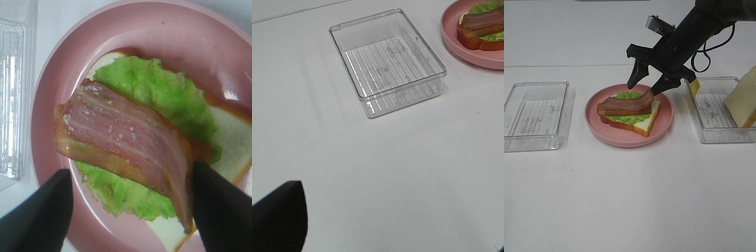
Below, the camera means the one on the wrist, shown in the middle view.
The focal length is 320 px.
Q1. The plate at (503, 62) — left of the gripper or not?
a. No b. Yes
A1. a. No

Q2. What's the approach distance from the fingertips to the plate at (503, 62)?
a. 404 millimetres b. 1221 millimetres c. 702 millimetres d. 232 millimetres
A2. a. 404 millimetres

